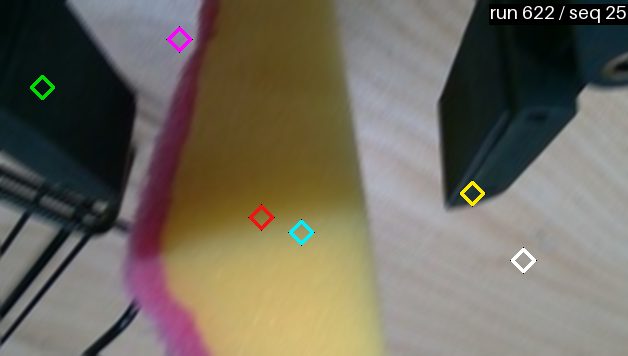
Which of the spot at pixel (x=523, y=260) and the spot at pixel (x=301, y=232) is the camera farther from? The spot at pixel (x=523, y=260)
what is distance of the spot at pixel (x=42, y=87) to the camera 7.8 cm
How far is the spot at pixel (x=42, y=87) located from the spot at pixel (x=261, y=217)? 4.2 cm
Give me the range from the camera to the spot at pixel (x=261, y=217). 6.2 cm
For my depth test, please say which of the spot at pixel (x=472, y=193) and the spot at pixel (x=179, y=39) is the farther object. The spot at pixel (x=179, y=39)
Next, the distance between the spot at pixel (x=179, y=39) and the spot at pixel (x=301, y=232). 11.5 cm
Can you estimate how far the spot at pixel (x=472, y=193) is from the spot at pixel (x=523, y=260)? 15.7 cm
